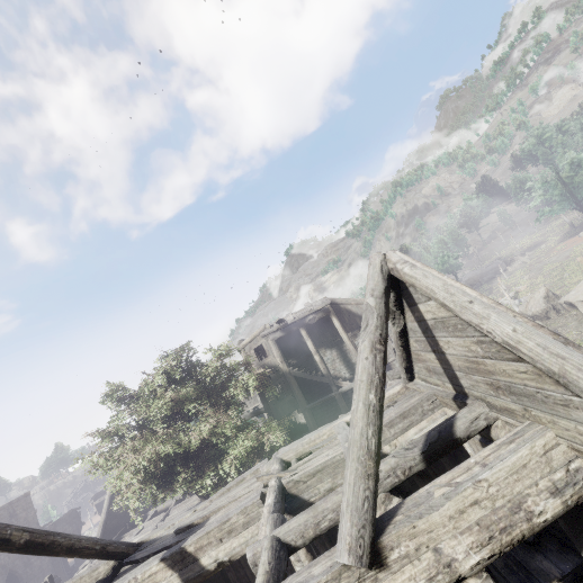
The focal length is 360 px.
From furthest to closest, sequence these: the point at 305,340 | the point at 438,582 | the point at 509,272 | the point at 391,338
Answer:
the point at 509,272 > the point at 391,338 > the point at 305,340 > the point at 438,582

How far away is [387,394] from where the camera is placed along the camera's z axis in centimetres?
1080

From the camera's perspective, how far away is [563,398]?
4167mm

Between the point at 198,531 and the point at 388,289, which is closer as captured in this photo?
the point at 388,289

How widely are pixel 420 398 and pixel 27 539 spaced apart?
882 centimetres

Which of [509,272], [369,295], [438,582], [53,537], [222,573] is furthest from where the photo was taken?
[509,272]

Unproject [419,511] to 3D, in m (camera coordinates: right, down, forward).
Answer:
(1.60, 2.75, 4.75)

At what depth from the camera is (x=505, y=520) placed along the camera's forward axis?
4.58m

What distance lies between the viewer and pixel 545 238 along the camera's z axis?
2359 inches

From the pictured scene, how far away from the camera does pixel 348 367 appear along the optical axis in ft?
86.4

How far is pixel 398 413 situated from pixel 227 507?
16.3 ft

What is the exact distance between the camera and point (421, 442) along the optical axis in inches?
257

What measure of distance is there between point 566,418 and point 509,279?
4944cm

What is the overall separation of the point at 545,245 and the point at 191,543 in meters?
62.7

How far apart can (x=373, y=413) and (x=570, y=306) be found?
990 inches

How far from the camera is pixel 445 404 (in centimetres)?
836

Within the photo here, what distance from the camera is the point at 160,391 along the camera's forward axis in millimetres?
18291

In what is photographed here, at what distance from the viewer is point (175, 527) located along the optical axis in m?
10.5

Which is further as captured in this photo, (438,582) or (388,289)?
(388,289)

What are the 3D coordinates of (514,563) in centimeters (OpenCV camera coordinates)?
(422, 512, 726)

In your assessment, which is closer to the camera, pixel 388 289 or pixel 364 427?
pixel 364 427

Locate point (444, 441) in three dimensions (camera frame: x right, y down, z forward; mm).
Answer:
(2595, 2542, 6367)

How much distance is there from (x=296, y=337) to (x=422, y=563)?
2233cm
